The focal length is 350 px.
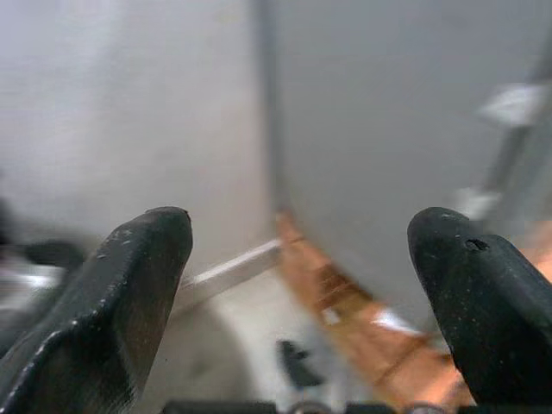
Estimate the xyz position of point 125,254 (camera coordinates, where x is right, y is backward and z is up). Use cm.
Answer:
(-3.0, -6.8, -0.9)

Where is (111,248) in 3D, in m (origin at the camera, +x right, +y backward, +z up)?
(-0.034, -0.071, -0.009)

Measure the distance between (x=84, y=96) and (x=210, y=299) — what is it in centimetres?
58.8

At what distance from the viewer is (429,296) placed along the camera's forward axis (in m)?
0.091

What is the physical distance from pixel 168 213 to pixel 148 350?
3.3 centimetres

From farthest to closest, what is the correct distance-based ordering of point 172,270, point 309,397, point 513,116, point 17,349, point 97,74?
1. point 309,397
2. point 97,74
3. point 513,116
4. point 172,270
5. point 17,349

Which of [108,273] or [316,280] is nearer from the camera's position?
[108,273]

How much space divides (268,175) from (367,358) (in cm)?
46.1

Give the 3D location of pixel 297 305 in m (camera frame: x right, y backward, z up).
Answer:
(0.049, -0.916, -0.259)

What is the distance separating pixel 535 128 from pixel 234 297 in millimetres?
788

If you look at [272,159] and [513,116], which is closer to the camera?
[513,116]

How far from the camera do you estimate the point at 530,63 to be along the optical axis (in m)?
0.282

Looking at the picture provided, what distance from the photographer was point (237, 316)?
2.965 ft

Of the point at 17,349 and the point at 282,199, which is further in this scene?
the point at 282,199

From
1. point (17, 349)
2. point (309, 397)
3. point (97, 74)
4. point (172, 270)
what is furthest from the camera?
point (309, 397)

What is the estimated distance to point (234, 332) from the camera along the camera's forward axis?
0.874 meters

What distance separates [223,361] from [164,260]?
837mm

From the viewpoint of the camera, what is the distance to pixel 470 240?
77mm

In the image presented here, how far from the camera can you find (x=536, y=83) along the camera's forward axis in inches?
11.25

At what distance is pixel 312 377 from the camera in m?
0.791

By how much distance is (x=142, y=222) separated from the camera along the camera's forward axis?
0.272 feet

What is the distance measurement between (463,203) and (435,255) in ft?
1.152

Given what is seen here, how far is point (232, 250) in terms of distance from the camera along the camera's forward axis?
0.918 metres
